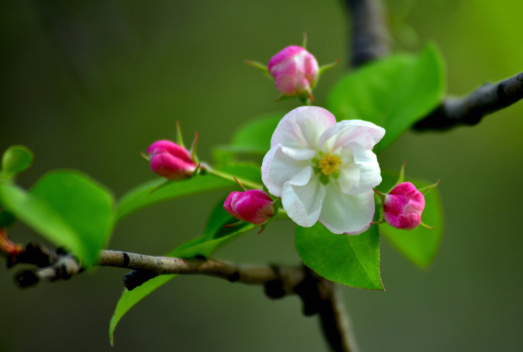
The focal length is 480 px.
The vector from the leaf stem at column 231, row 177 to the green leaf at column 182, row 189 has a length of 2.9 centimeters.
As far as I can tell, the small green leaflet at column 185, row 251 is 12.5 centimeters from the camera.
The estimated distance from the white petal at column 350, row 135 to the pink bud with green stem at column 293, row 71 is 2.5 centimeters.
Of the two, the white petal at column 350, row 135 and the green leaf at column 182, row 189, the farther is the green leaf.
